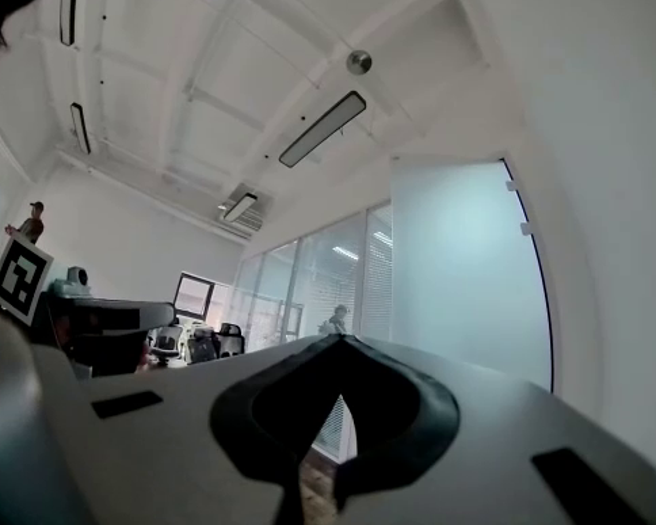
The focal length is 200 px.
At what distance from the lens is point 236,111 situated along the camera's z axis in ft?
7.50

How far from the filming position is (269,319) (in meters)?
2.97

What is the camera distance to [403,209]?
3.723 feet

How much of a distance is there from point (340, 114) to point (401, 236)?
125.5cm

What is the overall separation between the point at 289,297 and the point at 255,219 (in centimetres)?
242.7

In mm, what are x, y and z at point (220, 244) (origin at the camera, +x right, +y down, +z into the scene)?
(-2543, -365, 4599)

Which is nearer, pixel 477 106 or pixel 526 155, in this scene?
pixel 526 155

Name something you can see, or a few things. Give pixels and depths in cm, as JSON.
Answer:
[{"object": "door", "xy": [464, 280], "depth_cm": 97.1}]

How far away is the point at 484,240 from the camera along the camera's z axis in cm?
100.6

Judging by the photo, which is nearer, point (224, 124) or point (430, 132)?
point (430, 132)

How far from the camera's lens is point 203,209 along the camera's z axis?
4.18 meters

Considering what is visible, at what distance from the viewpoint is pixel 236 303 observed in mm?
4171

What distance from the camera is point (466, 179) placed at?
113.6 cm

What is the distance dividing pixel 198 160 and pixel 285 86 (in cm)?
232.0

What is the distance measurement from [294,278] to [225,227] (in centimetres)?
275.9

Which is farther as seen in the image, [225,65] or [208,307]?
[208,307]

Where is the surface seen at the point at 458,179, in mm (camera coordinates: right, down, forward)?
(881, -542, 1145)

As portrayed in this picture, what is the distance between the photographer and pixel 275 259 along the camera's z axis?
335.0 cm
